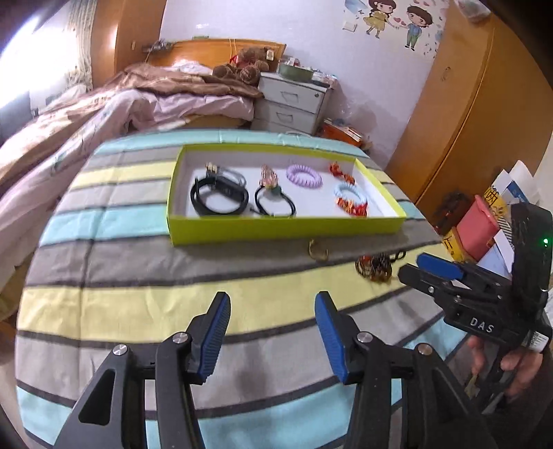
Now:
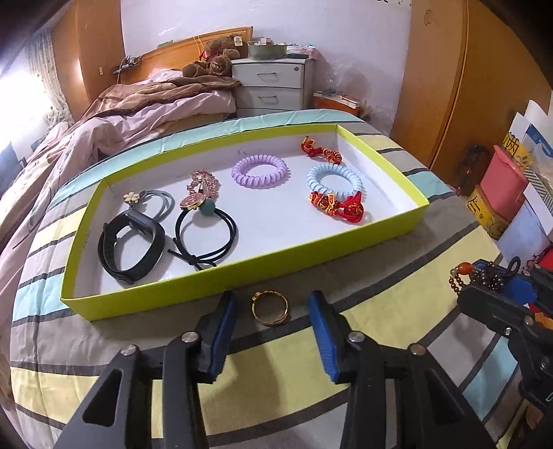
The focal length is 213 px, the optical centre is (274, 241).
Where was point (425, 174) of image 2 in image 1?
[409, 204]
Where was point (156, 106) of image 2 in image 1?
[187, 97]
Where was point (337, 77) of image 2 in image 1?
[349, 110]
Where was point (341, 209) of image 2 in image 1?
[354, 211]
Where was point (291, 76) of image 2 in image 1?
[310, 101]
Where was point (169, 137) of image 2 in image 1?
[222, 131]
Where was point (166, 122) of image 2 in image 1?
[193, 114]
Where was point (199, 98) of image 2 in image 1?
[226, 100]
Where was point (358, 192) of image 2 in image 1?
[365, 204]
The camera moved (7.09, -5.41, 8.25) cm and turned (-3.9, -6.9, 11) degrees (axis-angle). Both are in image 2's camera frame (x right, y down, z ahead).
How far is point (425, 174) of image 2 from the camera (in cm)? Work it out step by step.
In image 1: (409, 204)
Lens distortion: too large to triangulate
Estimated depth: about 21.3 cm
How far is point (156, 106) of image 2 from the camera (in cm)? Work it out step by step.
In image 1: (187, 97)
Lens distortion: too large to triangulate
Estimated depth: about 65.0 cm
